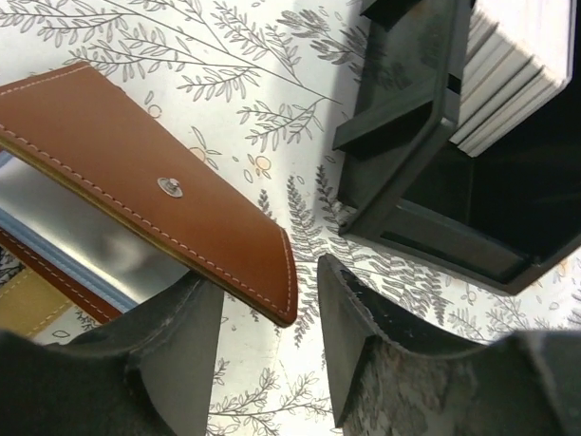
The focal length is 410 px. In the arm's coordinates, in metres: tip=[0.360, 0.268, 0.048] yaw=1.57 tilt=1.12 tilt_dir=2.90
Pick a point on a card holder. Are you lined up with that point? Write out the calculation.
Card holder: pixel (60, 118)
Where the gripper would land if lowered vertically: (270, 263)
Gap right in the image ≈ -0.072 m
Gap up in the image ≈ 0.038 m
Image right, in the arm's axes = (cos(yaw), sin(yaw)) = (cos(1.57), sin(1.57)) = (0.001, 1.000)
Image up, in the arm's axes = (-sin(yaw), cos(yaw)) = (-1.000, 0.001)
Move = gap right × image right + gap up × image up = -0.072 × (0.001, 1.000) + 0.038 × (-1.000, 0.001) = (-0.038, -0.072) m
Target = tip + move = (0.360, 0.268) + (-0.038, -0.072) = (0.322, 0.196) m
Distance to move = √((-0.038)² + (-0.072)²) = 0.081 m
Lined up (within 0.02 m)? 0.081 ≥ 0.02, so no
